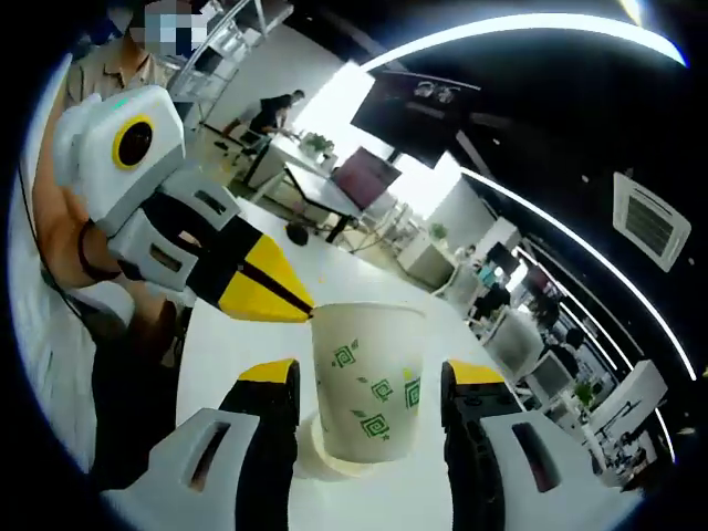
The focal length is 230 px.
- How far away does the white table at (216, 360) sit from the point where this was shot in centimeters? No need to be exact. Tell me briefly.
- 24 centimetres, roughly.
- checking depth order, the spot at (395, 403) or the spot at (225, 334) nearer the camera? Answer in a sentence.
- The spot at (395, 403) is nearer.
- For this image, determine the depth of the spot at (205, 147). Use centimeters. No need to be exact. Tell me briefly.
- Maybe 272 centimetres.
